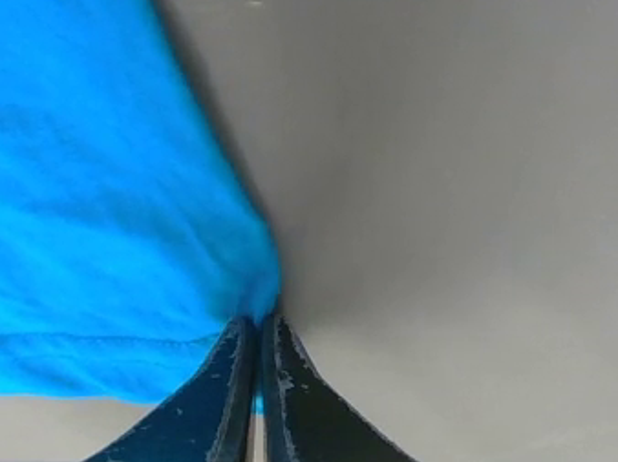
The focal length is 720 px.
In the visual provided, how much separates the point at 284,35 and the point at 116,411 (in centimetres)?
11.6

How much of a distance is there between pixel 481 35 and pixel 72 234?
3.24 inches

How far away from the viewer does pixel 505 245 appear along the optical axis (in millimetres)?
130

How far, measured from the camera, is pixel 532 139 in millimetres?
115

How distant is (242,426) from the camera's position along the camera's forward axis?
90mm

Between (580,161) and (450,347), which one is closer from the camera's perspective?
(580,161)

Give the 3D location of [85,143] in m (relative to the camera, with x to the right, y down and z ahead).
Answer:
(-0.039, -0.015, 0.123)

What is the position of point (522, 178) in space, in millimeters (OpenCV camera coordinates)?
(35, -9, 120)

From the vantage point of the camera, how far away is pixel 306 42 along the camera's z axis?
111 mm

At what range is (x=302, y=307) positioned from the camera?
149 mm

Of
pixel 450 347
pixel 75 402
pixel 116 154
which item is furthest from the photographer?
pixel 75 402

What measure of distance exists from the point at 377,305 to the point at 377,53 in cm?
5.5

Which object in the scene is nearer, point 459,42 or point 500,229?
point 459,42

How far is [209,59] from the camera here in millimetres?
115

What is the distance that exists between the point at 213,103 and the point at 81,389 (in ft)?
0.277

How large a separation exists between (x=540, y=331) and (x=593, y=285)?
0.015m

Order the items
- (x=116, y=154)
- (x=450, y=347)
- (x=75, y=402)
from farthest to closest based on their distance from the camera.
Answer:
(x=75, y=402) > (x=450, y=347) > (x=116, y=154)

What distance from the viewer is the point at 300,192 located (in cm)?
13.0

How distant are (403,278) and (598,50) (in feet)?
0.181

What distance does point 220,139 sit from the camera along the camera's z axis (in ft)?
0.411

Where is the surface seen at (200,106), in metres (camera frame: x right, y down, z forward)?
(-0.019, -0.021, 0.121)

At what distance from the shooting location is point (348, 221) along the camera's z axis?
133 millimetres

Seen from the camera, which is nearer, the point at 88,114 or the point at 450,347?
the point at 88,114
